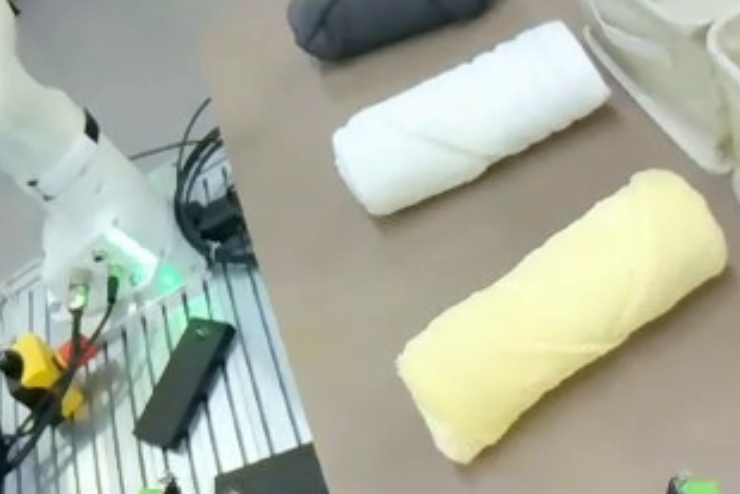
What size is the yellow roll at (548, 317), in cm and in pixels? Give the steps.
True size ≈ 21.7 cm
Opposite edges: (423, 412), (703, 200)
Size in pixels = √((703 − 423)² + (412 − 200)²) = 351 px
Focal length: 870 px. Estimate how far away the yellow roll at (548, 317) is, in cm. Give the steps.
Distance from the camera = focal length × true size ÷ size in pixels = 870 × 21.7 ÷ 351 = 53.8 cm
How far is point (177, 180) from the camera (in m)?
1.065
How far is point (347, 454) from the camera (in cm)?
60.1
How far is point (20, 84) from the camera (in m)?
0.816
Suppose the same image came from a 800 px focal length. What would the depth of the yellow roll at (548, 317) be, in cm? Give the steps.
Distance from the camera = focal length × true size ÷ size in pixels = 800 × 21.7 ÷ 351 = 49.5 cm
